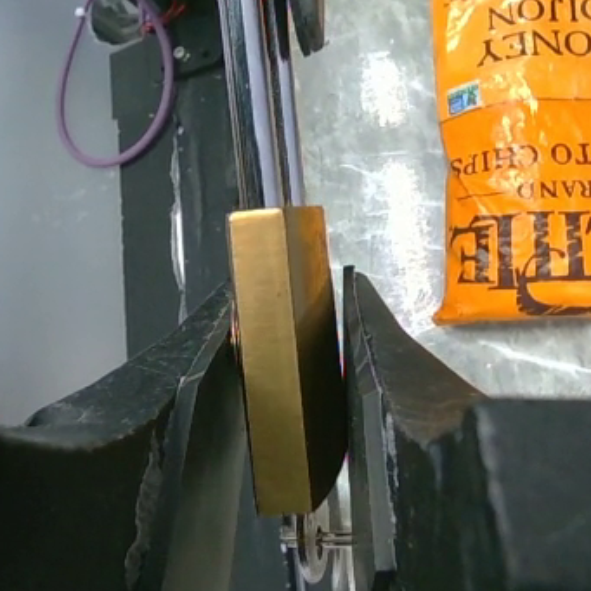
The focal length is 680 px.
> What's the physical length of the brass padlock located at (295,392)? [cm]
4.7
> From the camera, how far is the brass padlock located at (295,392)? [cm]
10.3
